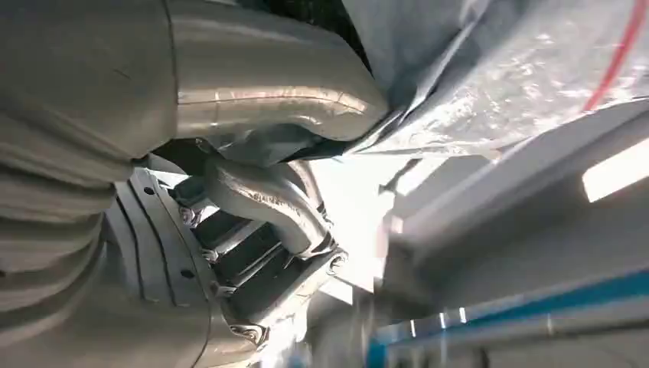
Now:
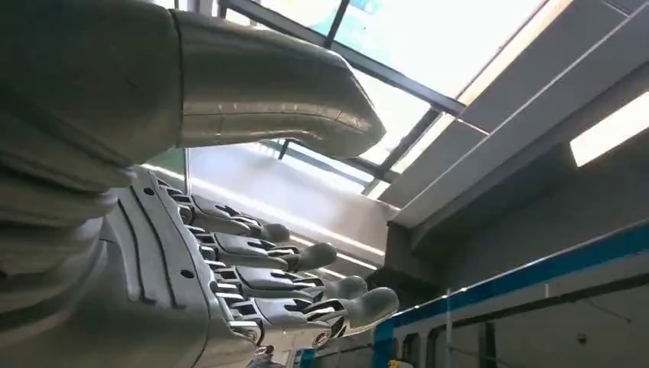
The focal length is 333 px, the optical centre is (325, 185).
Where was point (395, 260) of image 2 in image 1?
[392, 279]
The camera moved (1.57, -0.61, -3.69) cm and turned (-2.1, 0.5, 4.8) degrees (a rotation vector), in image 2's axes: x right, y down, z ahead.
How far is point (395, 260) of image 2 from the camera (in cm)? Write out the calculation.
Same point in image 1: (392, 279)
Lens distortion: small
With the camera's turn undone = (392, 279) rotated by (2.1, -0.5, -4.8) degrees = (395, 260)
Shift in x = 395 - 395 = 0 px, too small to triangulate
Estimated depth ≈ 578.1 cm
